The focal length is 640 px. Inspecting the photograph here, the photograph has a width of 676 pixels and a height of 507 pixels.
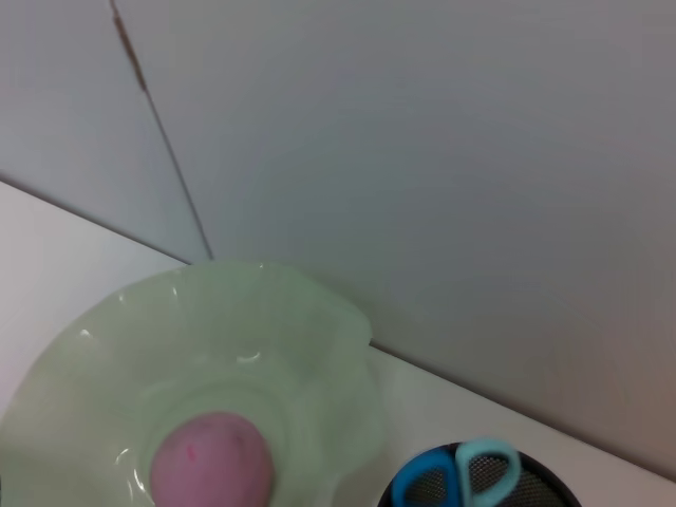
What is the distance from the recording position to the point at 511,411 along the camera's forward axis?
0.385 metres

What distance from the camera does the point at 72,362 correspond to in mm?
392

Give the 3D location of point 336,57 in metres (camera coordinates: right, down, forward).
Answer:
(-0.004, -0.086, 0.278)

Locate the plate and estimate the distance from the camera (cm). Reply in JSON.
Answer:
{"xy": [318, 349], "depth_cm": 39.7}

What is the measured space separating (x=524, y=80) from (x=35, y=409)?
314mm

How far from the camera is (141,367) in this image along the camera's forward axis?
0.417 meters

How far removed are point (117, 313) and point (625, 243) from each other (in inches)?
11.87

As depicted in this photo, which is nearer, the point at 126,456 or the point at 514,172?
the point at 514,172

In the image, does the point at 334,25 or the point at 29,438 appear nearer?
the point at 334,25

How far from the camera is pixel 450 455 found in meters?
0.266

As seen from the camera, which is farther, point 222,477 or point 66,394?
point 66,394

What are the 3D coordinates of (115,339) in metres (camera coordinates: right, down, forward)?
(-0.145, 0.054, 0.408)

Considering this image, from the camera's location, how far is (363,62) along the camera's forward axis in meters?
0.271

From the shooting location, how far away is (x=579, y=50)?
0.216 m

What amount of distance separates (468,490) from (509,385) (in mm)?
115

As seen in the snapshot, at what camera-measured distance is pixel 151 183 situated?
45.7 cm

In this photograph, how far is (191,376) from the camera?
1.389 feet

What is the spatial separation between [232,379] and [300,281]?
3.16 inches
